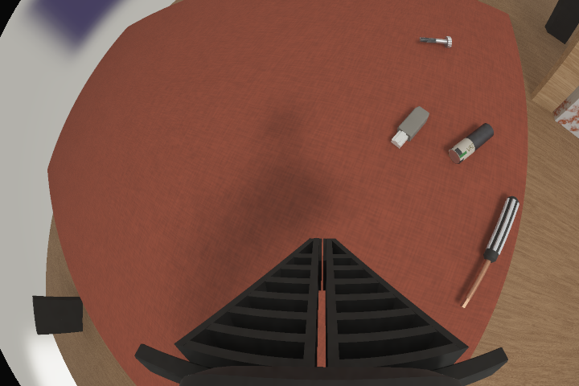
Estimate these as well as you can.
[INFO] jaw alignment to the screwdriver at (494, 243): Right 16.9 centimetres / down 4.7 centimetres.
[INFO] sideways offset of the battery at (470, 143) from fingertips: Right 15.5 centimetres.
[INFO] the bolt at (438, 41) left/right of gripper: Right.
[INFO] the screwdriver at (494, 243) forward separation from fingertips along the gripper's axis: 5.7 centimetres.
[INFO] hand move to the plug at (410, 126): Right 9.2 centimetres / up 4.5 centimetres / forward 14.6 centimetres.
[INFO] the battery at (470, 143) distance from viewpoint: 19.6 centimetres.
[INFO] point (171, 240) horizontal side vs hand: Left.
